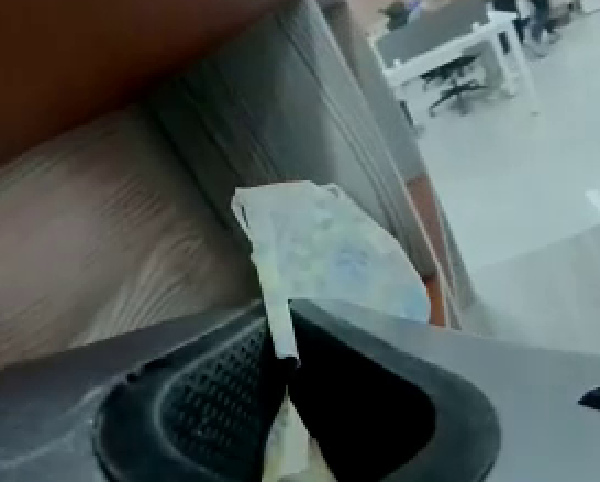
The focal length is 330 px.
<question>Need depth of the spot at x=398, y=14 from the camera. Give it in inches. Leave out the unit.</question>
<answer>107.3</answer>
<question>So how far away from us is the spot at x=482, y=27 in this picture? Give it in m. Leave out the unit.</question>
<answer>1.839</answer>
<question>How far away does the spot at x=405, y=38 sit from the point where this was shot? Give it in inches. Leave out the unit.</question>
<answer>79.4</answer>
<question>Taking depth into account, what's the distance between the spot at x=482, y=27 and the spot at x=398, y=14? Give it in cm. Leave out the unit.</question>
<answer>121.8</answer>
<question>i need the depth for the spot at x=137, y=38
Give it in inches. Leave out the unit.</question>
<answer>2.8</answer>
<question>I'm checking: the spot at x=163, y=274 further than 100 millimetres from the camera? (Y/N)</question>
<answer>Y.</answer>
